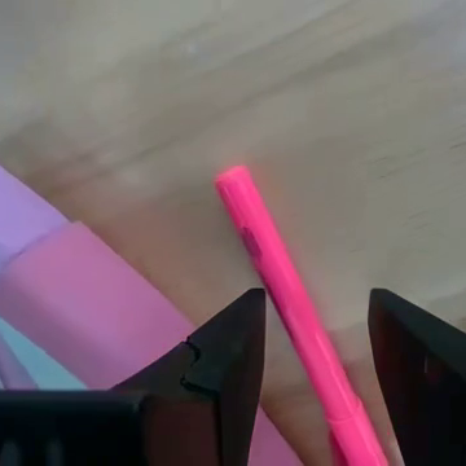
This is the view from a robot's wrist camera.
the pink pen at x=286, y=311 distance from viewpoint ... 0.120 m
side offset the pink pen at x=286, y=311 ... 0.010 m to the left
